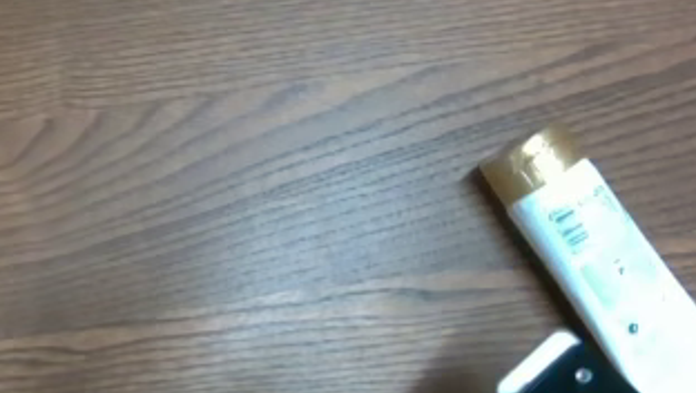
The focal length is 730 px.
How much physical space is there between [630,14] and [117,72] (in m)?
0.31

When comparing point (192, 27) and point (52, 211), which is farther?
point (192, 27)

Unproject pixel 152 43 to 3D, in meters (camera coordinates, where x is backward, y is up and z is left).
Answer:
(-0.413, 0.089, 0.113)

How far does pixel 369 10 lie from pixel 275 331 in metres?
0.20

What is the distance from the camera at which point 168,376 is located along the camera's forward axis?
0.38 metres

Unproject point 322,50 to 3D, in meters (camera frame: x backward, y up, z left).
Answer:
(-0.431, 0.085, 0.016)

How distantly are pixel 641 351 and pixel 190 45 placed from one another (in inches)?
11.36

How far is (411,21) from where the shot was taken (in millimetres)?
444

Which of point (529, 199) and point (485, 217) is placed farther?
point (485, 217)

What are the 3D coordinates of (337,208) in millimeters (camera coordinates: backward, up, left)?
(-414, -7, 7)

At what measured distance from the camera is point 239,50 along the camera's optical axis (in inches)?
16.60

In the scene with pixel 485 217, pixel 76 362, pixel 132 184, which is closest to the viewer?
pixel 76 362

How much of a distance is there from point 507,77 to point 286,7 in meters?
0.14

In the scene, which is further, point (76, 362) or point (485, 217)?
point (485, 217)

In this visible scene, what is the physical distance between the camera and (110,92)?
0.40m

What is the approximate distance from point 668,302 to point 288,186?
201 mm

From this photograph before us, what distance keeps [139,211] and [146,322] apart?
62 millimetres

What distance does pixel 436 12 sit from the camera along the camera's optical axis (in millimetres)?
448

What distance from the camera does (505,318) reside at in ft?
1.38

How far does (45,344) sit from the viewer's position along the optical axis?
37.0cm

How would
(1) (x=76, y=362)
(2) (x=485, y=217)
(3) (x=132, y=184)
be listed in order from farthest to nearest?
(2) (x=485, y=217) > (3) (x=132, y=184) > (1) (x=76, y=362)

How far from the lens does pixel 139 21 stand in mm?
414

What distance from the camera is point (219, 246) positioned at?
1.305 feet
